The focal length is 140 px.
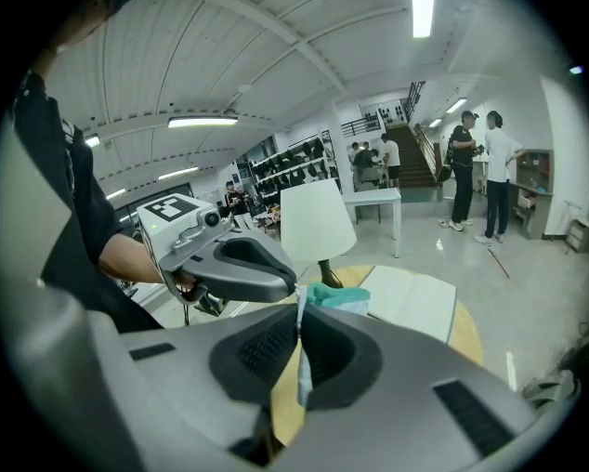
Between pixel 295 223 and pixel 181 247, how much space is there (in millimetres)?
235

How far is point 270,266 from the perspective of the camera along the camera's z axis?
128 millimetres

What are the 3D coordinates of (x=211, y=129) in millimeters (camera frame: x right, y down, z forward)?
(-1930, -2431, 2505)

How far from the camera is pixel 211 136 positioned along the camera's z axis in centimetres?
280.2

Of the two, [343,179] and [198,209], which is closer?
[198,209]

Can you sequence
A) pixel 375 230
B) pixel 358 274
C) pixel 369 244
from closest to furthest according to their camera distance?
pixel 358 274
pixel 369 244
pixel 375 230

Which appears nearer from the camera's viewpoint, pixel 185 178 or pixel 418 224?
pixel 418 224

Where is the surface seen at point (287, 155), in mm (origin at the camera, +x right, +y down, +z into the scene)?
(-160, -1731, 2777)

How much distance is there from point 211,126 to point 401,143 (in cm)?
623.0

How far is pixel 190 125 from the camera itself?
2.029 meters

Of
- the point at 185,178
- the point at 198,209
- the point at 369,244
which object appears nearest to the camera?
the point at 198,209

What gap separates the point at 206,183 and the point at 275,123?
3.710 meters

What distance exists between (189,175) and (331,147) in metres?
5.239

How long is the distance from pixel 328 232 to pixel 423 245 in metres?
2.039

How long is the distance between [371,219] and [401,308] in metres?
2.838

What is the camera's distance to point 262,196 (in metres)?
3.693

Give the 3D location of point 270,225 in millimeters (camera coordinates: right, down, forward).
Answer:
(-544, -245, 3189)

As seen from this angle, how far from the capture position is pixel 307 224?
309mm

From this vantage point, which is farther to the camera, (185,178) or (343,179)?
(185,178)

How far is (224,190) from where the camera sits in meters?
5.428

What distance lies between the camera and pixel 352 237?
0.326m

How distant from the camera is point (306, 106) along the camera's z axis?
97.02 inches

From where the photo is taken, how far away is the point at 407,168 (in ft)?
12.449
